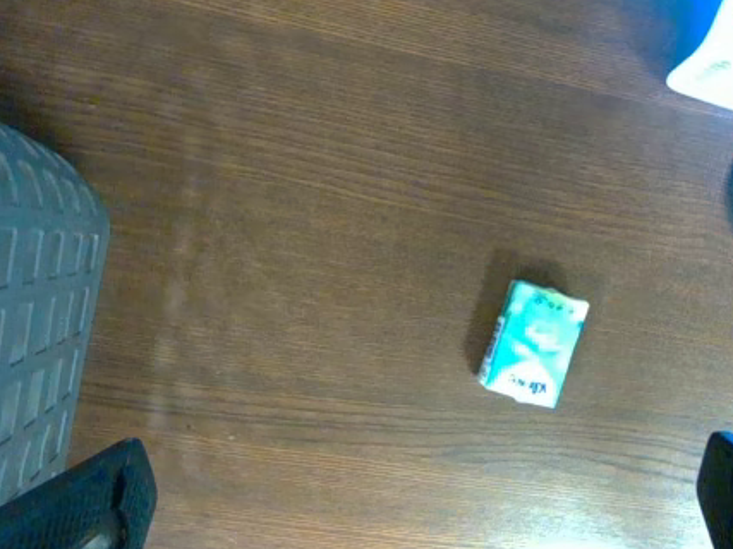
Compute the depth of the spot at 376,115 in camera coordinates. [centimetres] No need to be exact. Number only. 38
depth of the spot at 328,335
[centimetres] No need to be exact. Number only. 39
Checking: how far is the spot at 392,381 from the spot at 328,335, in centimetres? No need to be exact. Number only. 5
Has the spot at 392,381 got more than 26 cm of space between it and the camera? yes
